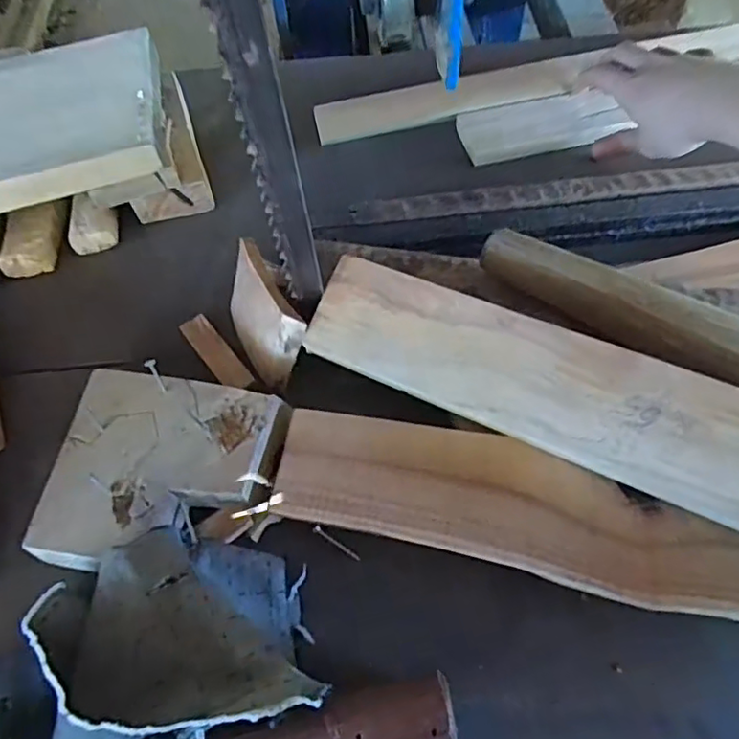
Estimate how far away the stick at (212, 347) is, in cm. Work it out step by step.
Endpoints: (188, 320), (244, 388)
True size ≈ 5.6 cm
Size in the image = √((244 - 188)² + (388 - 320)²) = 88 px
Focal length ≈ 590 px
Depth = focal length × true size / size in the image = 590 × 5.6 / 88 = 37.5 cm
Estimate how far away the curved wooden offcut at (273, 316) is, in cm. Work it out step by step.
Endpoints: (240, 239), (281, 392)
True size ≈ 9.5 cm
Size in the image = √((281 - 240)² + (392 - 239)²) = 158 px
Depth = focal length × true size / size in the image = 590 × 9.5 / 158 = 35.5 cm
